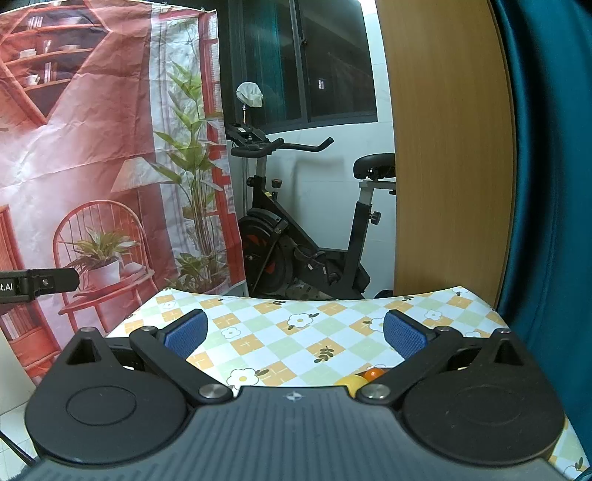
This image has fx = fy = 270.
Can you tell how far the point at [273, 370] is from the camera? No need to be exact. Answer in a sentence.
The camera is 18 inches from the point at [273, 370].

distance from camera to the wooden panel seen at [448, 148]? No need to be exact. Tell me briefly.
Around 22 inches.

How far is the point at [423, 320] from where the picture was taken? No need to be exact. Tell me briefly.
Close to 21 inches.

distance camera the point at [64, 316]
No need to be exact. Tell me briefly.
Depth: 29 inches.

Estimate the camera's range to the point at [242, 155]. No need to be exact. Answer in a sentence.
I'd estimate 45 inches.

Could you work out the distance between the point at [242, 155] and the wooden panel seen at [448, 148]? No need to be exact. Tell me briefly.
roughly 34 inches

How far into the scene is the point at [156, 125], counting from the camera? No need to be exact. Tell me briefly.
Depth: 38 inches.

